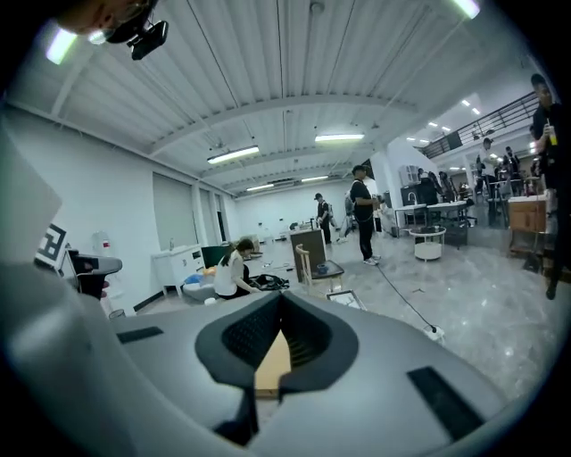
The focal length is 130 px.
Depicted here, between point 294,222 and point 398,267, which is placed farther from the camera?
point 294,222

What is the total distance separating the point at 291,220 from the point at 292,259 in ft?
6.69

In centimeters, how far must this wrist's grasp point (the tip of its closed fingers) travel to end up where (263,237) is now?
505.9

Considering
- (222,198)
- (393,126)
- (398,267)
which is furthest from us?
(222,198)

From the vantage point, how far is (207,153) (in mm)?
2796

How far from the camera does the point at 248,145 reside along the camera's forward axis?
2924mm

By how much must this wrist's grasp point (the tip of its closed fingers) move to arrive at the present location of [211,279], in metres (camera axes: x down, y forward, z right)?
(0.836, 1.857, -1.154)

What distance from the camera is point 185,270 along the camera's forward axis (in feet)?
7.16

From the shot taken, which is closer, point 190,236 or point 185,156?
point 185,156

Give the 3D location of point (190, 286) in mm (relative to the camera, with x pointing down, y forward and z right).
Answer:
(967, 1764, -1453)

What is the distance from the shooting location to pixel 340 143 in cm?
342.8

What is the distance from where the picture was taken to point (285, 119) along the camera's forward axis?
2.20 m

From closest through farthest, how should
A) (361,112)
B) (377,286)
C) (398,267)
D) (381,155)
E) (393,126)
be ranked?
(377,286) → (398,267) → (361,112) → (393,126) → (381,155)

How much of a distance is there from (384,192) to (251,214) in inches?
186.99

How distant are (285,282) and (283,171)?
3961 mm

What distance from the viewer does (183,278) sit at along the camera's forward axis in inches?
82.29

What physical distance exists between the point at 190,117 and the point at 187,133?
0.27 m

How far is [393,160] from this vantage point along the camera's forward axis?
3.07 meters

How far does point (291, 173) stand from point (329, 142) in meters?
1.78

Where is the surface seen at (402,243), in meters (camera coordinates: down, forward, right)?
(0.416, 2.512, 2.768)

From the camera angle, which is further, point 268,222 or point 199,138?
point 268,222

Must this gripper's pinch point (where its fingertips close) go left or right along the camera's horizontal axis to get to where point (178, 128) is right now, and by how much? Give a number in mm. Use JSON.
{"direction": "left", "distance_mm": 1816}

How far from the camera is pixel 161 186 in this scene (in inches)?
100.57

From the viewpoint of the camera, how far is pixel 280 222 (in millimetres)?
5056

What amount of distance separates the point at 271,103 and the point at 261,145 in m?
1.41

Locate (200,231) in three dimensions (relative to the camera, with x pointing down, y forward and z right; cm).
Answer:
(19.3, 374.4, -253.0)

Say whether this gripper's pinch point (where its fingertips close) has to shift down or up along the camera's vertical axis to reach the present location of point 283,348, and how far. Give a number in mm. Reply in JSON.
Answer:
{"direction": "down", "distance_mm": 459}
